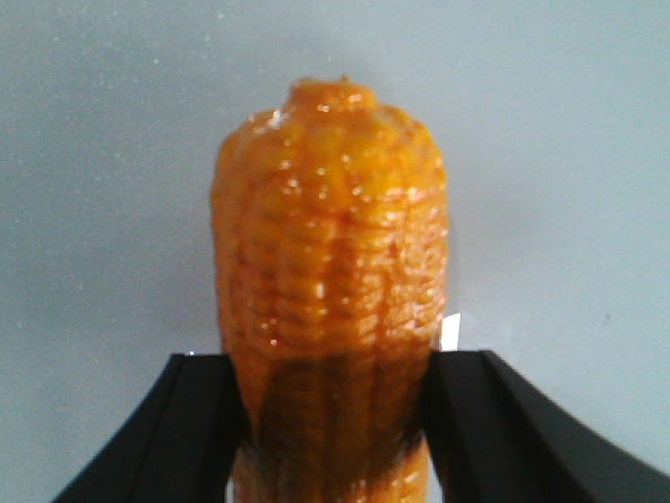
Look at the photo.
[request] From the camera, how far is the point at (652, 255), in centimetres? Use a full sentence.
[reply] The distance from the camera to the point at (652, 255) comes out to 13.5 centimetres.
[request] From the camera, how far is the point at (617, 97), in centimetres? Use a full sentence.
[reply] The distance from the camera to the point at (617, 97) comes out to 12.6 centimetres.
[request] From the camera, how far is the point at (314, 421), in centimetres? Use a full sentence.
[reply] The distance from the camera to the point at (314, 421) comes out to 9.8 centimetres.
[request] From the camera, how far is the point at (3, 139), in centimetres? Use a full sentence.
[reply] The distance from the camera to the point at (3, 139) comes out to 11.8 centimetres.
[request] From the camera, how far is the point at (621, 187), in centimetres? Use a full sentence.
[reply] The distance from the camera to the point at (621, 187) comes out to 13.0 centimetres.
